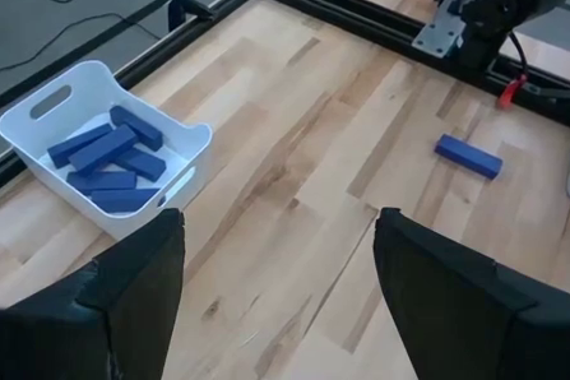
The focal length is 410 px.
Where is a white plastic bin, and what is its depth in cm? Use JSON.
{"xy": [79, 97], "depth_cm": 49.1}
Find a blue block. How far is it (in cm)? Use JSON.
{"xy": [467, 156], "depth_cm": 50.0}
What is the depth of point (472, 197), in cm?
48.3
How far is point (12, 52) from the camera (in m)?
1.90
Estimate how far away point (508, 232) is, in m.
0.45
